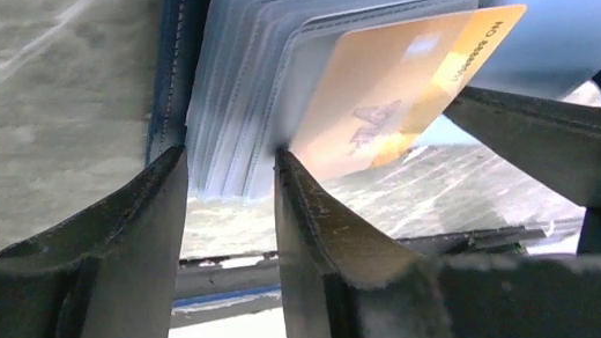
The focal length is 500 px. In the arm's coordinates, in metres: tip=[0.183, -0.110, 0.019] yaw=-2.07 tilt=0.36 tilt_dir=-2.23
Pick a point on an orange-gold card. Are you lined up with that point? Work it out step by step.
Orange-gold card: at (403, 66)
Where the gripper would land: (230, 157)
Offset right in the image ~ 0.046 m
Offset up in the image ~ 0.032 m
Image right, in the arm's axes = (cos(yaw), sin(yaw)) = (cos(-2.07), sin(-2.07)) = (-0.479, -0.878)
Image up, in the arm's axes = (-sin(yaw), cos(yaw)) = (0.878, -0.479)
Move = offset right * image right + offset up * image up = 0.046 * (-0.479, -0.878) + 0.032 * (0.878, -0.479) = (0.006, -0.056) m
New position = tip + move = (0.183, -0.110) + (0.006, -0.056) = (0.189, -0.166) m
Length of the move = sqrt(0.006**2 + (-0.056)**2) = 0.056 m
Lined up (within 0.02 m)? 0.056 >= 0.02, so no
